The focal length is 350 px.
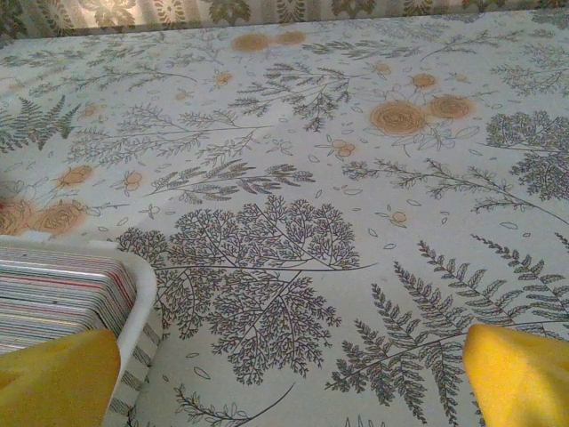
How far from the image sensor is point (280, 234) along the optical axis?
0.199m

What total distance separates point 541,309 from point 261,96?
0.236 m

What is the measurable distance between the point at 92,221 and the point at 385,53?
0.278 meters

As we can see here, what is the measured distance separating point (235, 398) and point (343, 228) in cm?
10.3

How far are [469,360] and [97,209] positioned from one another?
0.718 ft

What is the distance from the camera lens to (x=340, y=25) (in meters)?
0.358

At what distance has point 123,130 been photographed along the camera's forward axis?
273mm

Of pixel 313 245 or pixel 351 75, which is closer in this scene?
pixel 313 245

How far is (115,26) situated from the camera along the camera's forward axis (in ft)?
1.358

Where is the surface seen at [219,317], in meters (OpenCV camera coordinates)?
(-0.033, 0.051, 0.171)

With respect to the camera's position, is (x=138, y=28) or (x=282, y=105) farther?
(x=138, y=28)

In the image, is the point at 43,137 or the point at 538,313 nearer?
the point at 538,313

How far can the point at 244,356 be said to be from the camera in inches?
6.21

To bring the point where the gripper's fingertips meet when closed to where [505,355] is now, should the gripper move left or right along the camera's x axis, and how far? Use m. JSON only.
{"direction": "right", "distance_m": 0.048}

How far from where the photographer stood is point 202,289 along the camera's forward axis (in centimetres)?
18.1

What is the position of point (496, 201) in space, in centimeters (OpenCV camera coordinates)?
(12.3, -0.7, 20.2)

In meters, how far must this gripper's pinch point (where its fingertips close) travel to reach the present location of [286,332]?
0.073

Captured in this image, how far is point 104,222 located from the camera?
0.214m

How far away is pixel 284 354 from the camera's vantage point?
157 millimetres

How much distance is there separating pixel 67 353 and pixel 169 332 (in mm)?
95

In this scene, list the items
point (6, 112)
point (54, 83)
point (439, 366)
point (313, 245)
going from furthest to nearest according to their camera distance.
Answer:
point (54, 83)
point (6, 112)
point (313, 245)
point (439, 366)

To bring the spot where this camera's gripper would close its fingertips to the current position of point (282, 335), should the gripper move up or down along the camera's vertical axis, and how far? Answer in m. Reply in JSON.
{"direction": "down", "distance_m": 0.022}

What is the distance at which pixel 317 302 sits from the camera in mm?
172

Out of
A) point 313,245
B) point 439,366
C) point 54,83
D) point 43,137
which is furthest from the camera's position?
point 54,83

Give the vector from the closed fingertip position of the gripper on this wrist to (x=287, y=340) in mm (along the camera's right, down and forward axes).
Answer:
(-1, 23, 68)

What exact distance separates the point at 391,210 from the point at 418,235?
2.2cm

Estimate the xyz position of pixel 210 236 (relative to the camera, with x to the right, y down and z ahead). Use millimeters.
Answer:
(-45, 13, 202)
